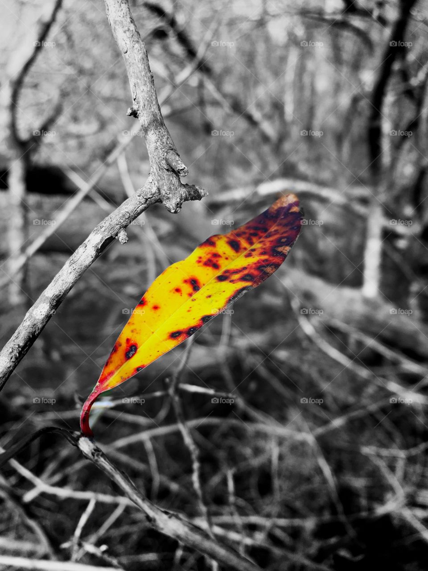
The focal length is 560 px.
[request] What is the longest dimension of the leaf at (199, 291)? No need to be exact.
[reply] 0.10 meters
[request] What's the distance from my viewpoint to the leaf at (199, 291)? No need to be exact.
[reply] 0.18 meters
